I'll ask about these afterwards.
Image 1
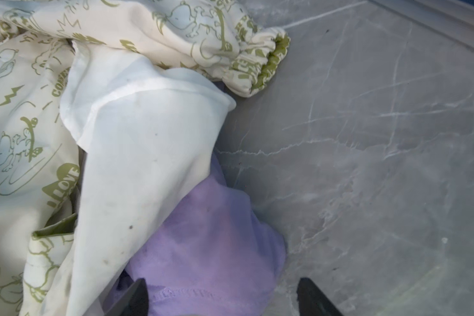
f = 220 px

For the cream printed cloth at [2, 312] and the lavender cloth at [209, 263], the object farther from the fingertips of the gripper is the cream printed cloth.
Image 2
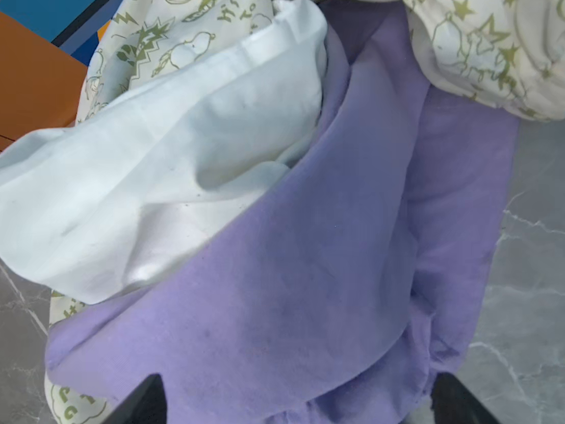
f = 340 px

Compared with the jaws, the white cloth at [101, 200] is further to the left in the image.
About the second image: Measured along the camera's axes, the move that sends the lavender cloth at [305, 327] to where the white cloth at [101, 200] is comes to 88 millimetres to the left, 52 millimetres up and 2 millimetres back.
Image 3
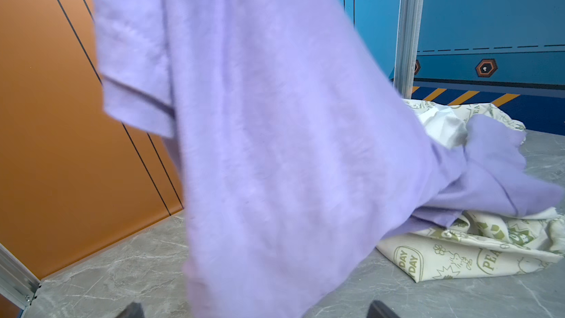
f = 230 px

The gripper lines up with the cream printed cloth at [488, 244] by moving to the right.
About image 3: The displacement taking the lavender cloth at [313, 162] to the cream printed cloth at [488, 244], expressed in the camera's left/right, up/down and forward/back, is 235 millimetres to the right, 81 millimetres down and 117 millimetres forward.
